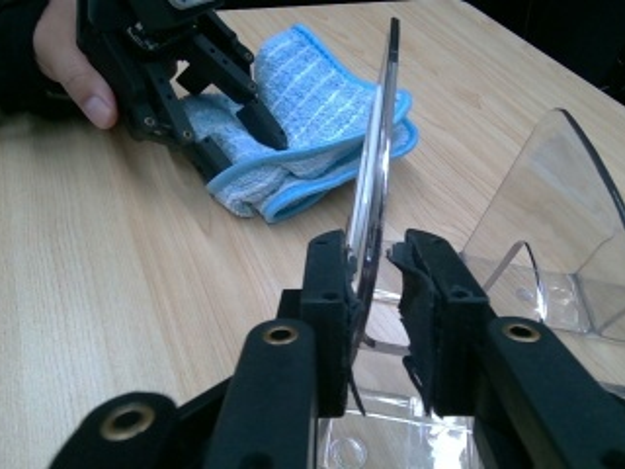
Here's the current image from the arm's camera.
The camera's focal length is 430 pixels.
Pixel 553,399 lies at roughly 5.3cm from the camera.
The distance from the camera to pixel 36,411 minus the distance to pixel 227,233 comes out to -7.8cm.
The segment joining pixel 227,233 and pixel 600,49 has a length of 159.9cm.
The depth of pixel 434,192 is 32.1cm.
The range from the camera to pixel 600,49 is 134.4cm.
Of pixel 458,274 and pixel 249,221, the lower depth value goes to pixel 458,274.
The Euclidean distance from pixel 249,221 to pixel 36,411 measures 14.7cm.
